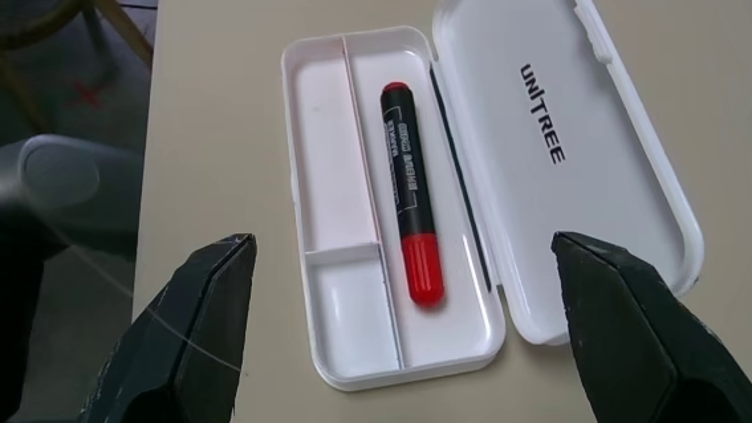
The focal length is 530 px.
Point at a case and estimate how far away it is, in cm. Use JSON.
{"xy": [541, 146], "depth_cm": 23.0}
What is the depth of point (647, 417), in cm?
8.3
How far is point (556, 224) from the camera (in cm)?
21.9
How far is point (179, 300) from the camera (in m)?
0.089
